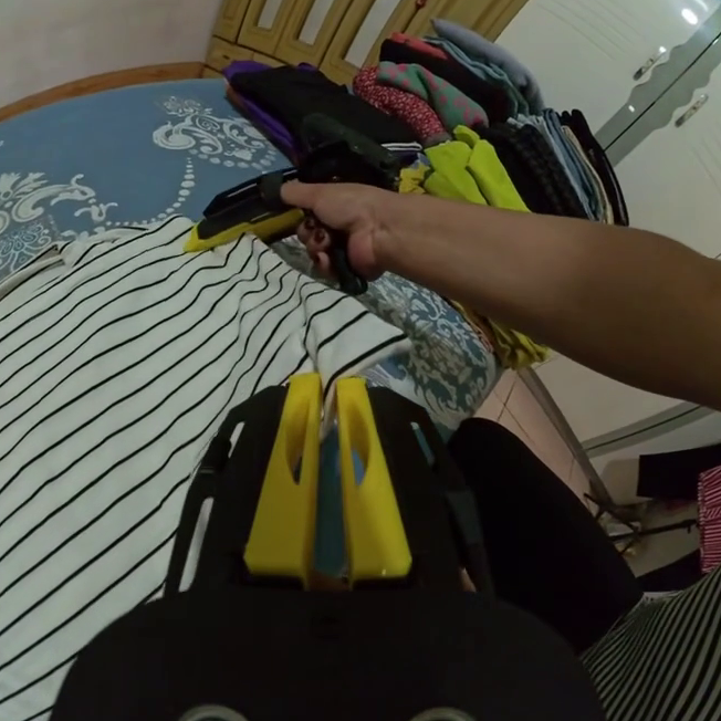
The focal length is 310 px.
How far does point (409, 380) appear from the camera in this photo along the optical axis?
478 millimetres

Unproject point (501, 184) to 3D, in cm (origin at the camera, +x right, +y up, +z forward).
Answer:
(29.5, 36.4, 56.1)

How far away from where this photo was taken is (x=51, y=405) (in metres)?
0.216

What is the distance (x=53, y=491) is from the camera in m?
0.184

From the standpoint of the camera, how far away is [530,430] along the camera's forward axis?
1.725m

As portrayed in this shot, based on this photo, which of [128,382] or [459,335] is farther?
[459,335]

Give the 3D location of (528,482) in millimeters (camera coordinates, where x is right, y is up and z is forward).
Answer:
(253, -174, 407)

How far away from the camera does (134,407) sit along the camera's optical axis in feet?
0.867

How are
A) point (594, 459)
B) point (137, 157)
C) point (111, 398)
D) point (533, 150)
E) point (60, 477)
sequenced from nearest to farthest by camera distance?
1. point (60, 477)
2. point (111, 398)
3. point (137, 157)
4. point (533, 150)
5. point (594, 459)

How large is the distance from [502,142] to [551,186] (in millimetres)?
199

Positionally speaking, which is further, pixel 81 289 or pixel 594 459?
pixel 594 459

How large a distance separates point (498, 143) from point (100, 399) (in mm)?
1142

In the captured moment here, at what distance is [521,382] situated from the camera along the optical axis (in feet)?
6.113

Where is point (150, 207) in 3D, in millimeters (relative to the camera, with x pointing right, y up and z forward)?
(-345, 270, 422)

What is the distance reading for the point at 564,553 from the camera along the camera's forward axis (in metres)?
0.327

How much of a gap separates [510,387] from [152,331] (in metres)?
1.881

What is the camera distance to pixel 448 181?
535mm

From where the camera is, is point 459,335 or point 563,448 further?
point 563,448

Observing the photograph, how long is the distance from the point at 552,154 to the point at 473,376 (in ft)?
2.641

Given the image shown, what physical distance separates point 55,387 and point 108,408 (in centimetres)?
7.0

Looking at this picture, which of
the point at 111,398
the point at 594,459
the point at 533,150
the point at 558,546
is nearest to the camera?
the point at 111,398

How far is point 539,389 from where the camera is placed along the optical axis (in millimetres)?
1819
